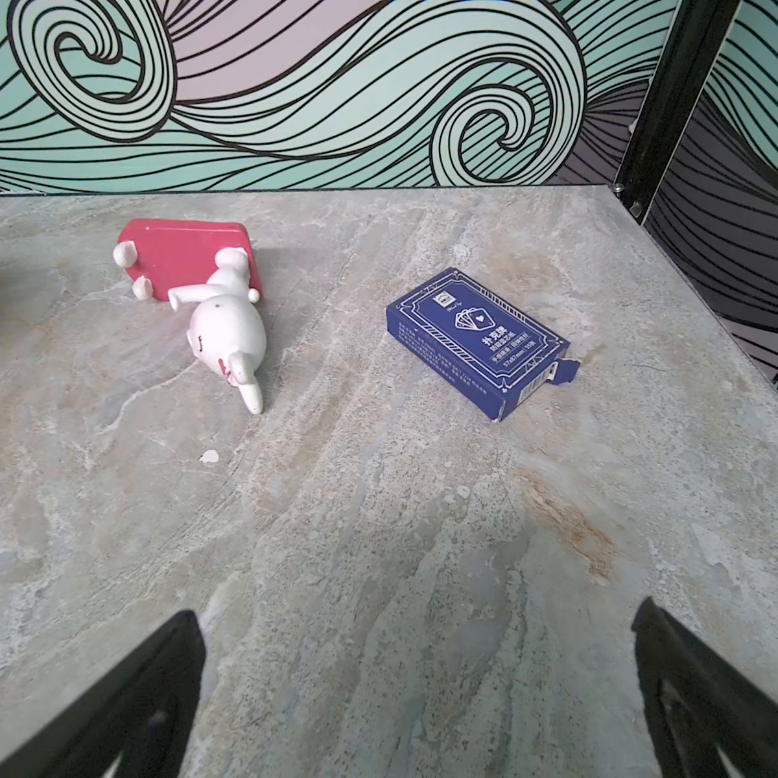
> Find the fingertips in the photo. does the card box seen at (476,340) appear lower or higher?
higher
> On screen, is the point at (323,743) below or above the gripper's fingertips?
below
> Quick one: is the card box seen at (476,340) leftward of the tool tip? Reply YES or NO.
NO
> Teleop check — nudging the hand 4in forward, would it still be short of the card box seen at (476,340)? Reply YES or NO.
YES
